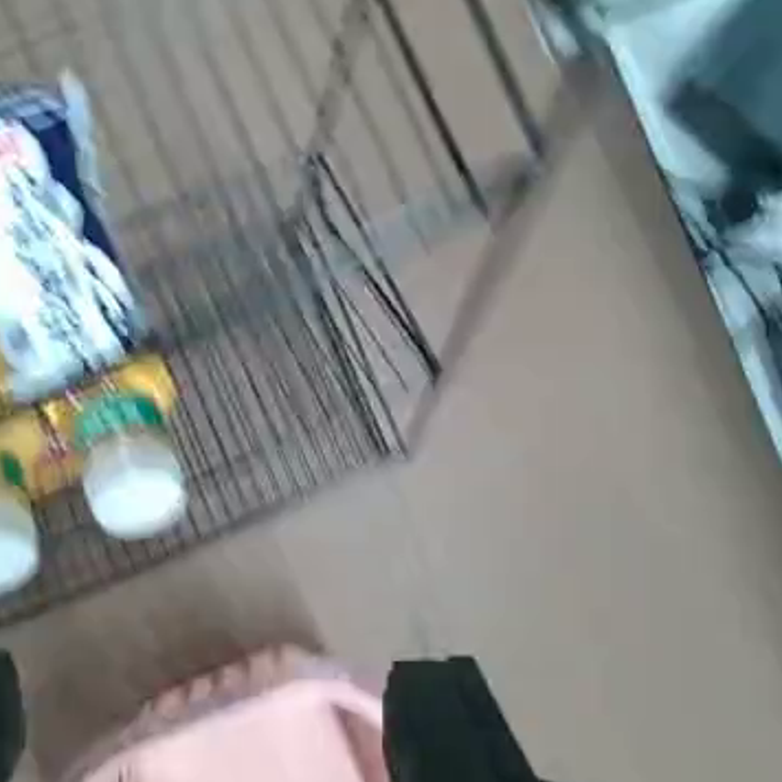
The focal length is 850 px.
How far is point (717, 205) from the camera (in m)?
0.637
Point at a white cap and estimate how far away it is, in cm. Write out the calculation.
Pixel: (135, 479)
Edges: (126, 433), (143, 537)
Span in pixels = √((143 − 126)² + (537 − 433)²) = 105 px
Actual span ≈ 4.6 cm
Distance from the camera = focal length × actual span / span in pixels = 850 × 4.6 / 105 = 37.2 cm
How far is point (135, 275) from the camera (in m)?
0.613
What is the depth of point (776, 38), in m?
0.608
